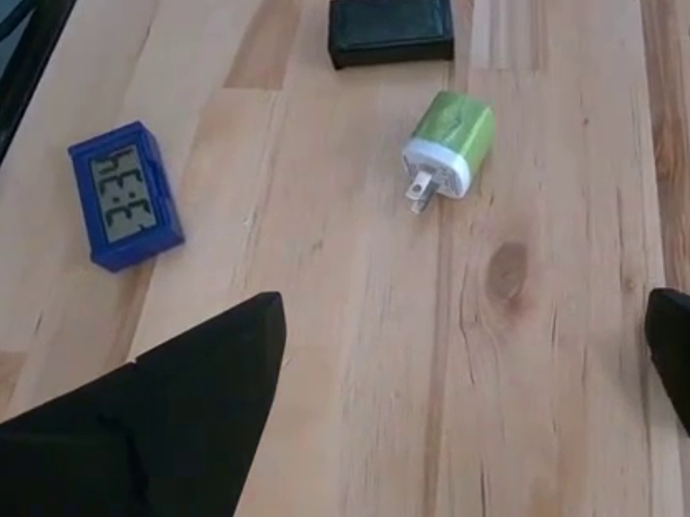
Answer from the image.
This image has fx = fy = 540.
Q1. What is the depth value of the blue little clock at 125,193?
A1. ~24.0 cm.

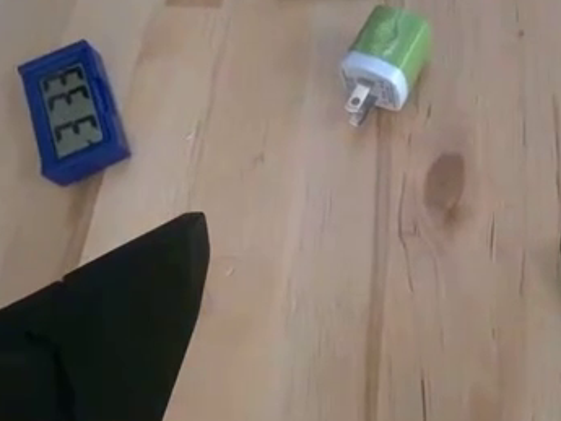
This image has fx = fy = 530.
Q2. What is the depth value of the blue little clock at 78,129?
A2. ~23.9 cm.

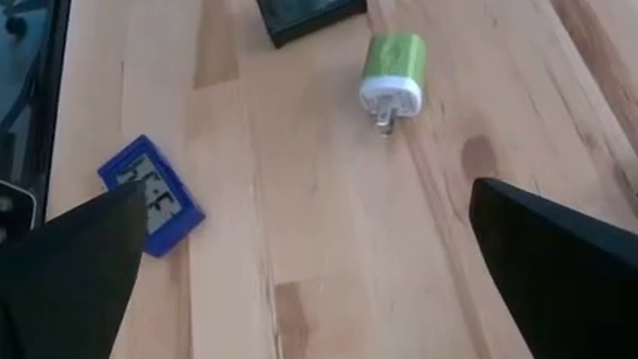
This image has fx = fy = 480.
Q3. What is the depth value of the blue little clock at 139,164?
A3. ~27.8 cm.

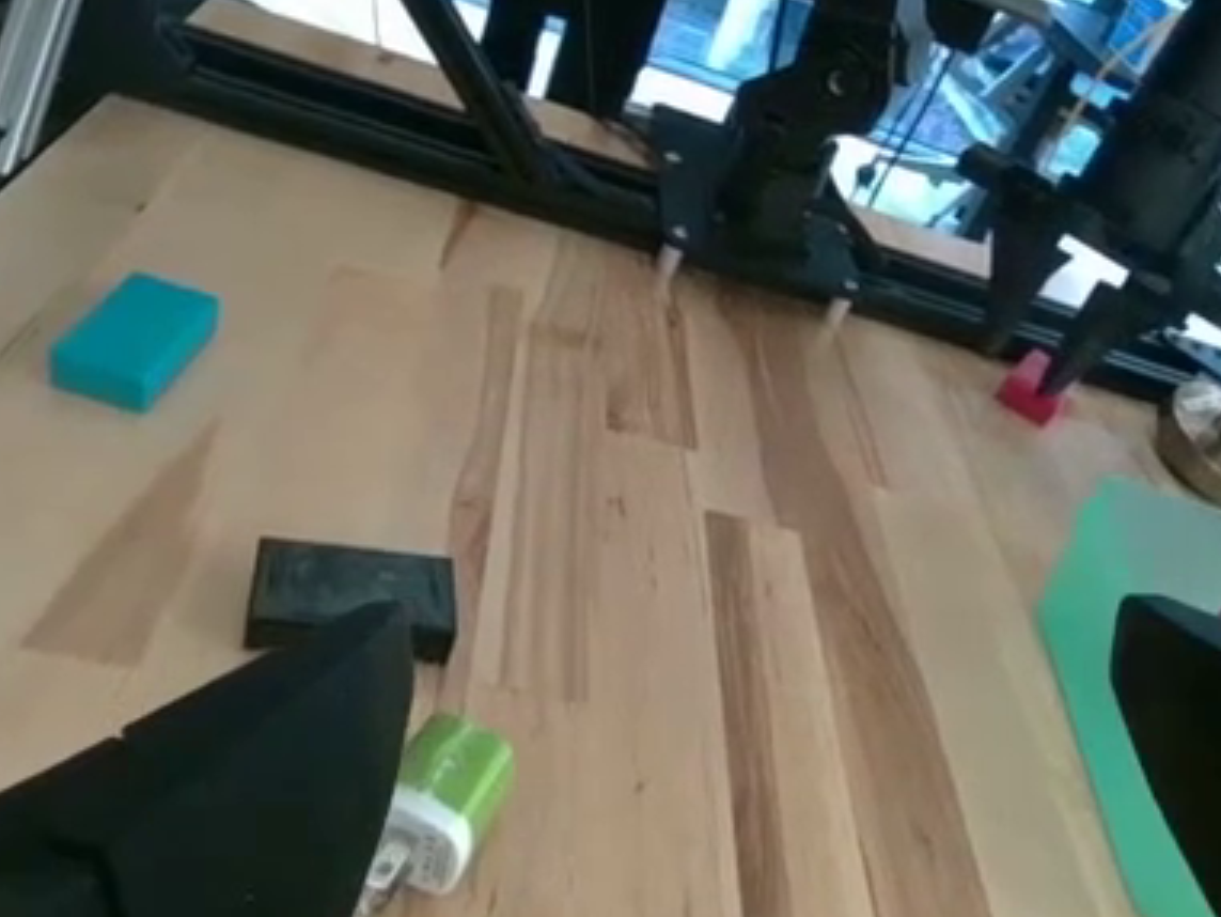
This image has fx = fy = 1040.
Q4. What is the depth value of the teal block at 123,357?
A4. ~36.8 cm.

